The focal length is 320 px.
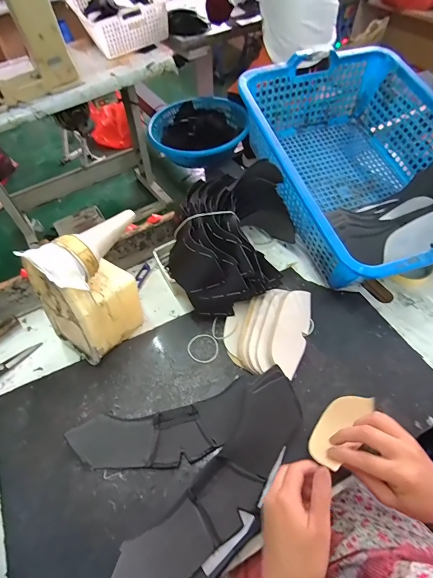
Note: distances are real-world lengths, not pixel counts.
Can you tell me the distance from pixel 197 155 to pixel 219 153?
110 mm

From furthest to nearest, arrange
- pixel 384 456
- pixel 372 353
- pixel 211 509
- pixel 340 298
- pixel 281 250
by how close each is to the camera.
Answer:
pixel 281 250, pixel 340 298, pixel 372 353, pixel 211 509, pixel 384 456

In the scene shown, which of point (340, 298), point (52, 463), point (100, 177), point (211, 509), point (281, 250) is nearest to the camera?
point (211, 509)

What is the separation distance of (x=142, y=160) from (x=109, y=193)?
1.045ft

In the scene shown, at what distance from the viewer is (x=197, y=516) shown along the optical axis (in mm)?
372

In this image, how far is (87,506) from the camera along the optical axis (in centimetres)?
41.4

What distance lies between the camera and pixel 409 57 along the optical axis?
2.156m

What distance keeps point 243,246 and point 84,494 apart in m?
0.424

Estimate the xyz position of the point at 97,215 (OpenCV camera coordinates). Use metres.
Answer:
(-0.692, -0.423, 1.851)

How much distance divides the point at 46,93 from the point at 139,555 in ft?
4.923

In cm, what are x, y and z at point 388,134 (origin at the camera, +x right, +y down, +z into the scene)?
(38.7, -34.4, 74.1)

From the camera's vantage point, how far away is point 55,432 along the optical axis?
1.556ft

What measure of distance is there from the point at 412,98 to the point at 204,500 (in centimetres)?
81.9

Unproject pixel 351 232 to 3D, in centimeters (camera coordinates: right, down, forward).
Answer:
(23.1, -9.5, 55.6)

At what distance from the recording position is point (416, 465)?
1.041 feet

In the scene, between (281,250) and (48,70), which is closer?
(281,250)

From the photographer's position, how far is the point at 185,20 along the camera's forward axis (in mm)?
1520

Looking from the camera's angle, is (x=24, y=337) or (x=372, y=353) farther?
(x=24, y=337)

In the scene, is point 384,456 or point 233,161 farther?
point 233,161

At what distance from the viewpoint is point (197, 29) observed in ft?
5.046

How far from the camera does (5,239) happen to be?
7.195 feet

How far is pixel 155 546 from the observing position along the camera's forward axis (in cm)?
34.4

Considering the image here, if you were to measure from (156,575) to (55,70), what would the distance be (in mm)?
1528
